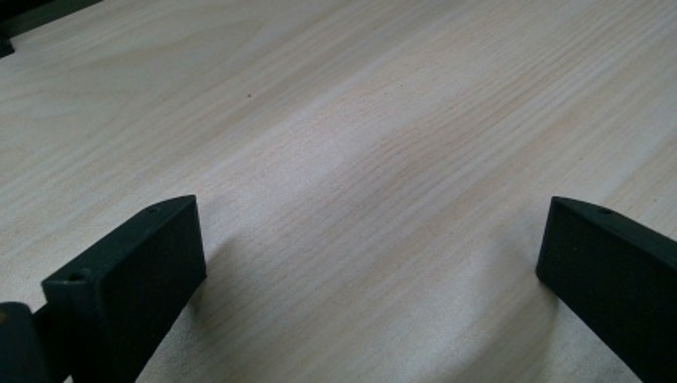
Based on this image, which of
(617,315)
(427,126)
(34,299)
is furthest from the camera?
(427,126)

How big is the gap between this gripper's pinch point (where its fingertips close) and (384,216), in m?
0.035

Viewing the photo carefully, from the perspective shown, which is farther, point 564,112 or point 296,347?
point 564,112

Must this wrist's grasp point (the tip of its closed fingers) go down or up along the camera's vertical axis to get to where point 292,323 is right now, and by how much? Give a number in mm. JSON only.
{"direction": "down", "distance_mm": 41}

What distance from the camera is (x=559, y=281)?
10.9cm

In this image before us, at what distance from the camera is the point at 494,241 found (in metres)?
0.142

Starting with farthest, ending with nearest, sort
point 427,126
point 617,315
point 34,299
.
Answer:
point 427,126 → point 34,299 → point 617,315

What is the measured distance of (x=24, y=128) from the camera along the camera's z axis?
170 mm

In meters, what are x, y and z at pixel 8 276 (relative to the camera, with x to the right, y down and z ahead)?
(-0.133, 0.034, 0.139)

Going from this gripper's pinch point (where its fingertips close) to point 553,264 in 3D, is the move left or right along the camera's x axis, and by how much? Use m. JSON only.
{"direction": "right", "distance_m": 0.060}

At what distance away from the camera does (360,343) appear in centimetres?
12.6

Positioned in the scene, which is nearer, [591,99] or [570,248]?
[570,248]

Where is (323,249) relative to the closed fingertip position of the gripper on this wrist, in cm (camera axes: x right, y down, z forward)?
(-1.6, 1.6, 2.9)

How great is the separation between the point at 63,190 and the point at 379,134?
0.145 meters

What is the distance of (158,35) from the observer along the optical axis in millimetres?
200

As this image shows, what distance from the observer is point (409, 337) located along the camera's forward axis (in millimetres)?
128

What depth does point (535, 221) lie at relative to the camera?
0.148 metres

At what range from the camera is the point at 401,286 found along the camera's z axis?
135mm

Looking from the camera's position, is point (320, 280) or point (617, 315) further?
point (320, 280)

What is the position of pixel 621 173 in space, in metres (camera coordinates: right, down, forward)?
(0.130, -0.009, 0.157)

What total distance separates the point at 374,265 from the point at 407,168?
1.83 inches

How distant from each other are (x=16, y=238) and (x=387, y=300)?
15.6cm

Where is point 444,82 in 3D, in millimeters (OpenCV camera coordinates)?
(54, -56, 178)

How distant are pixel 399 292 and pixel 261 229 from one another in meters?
0.062

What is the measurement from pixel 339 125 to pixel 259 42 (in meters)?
0.073

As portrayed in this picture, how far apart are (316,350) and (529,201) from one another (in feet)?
0.354

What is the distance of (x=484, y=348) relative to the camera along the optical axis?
12.5cm
